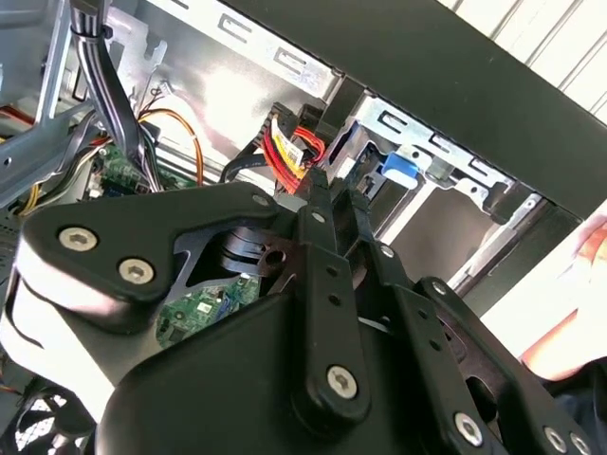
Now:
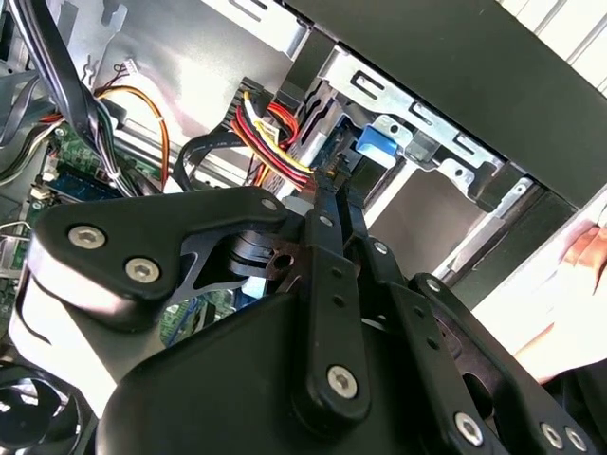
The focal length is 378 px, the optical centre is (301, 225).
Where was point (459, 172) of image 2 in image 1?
[474, 189]
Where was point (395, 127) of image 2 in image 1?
[417, 153]
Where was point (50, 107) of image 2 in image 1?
[95, 131]
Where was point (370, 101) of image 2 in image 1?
[394, 135]
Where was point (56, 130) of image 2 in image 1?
[100, 150]
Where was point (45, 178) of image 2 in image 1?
[91, 195]
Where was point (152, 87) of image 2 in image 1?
[185, 108]
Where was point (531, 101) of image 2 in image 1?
[537, 131]
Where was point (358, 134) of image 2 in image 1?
[384, 159]
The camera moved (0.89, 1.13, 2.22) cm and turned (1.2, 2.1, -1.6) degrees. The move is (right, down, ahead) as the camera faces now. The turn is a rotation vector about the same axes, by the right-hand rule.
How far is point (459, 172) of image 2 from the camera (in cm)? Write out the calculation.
In image 1: (474, 189)
Lens distortion: small
Corrected for the turn = (474, 189) rotated by (-1.2, -2.1, 1.6) degrees = (458, 202)
Disparity in y = 202 − 172 = 30 px
Pixels from centre = 202 − 225 = -23 px
Depth = (focal length × move down − pixels from centre × move ahead) / disparity = (378 × 1.13 − (-23) × 2.22) / 30 = (427.14 − (-51.06)) / 30 = 478.2 / 30 = 15.9 cm
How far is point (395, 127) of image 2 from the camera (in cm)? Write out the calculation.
In image 1: (417, 153)
Lens distortion: small
Corrected for the turn = (417, 153) rotated by (-1.2, -2.1, 1.6) degrees = (403, 165)
Disparity in y = 165 − 127 = 38 px
Pixels from centre = 165 − 225 = -60 px
Depth = (focal length × move down − pixels from centre × move ahead) / disparity = (378 × 1.13 − (-60) × 2.22) / 38 = (427.14 − (-133.2)) / 38 = 560.34 / 38 = 14.7 cm
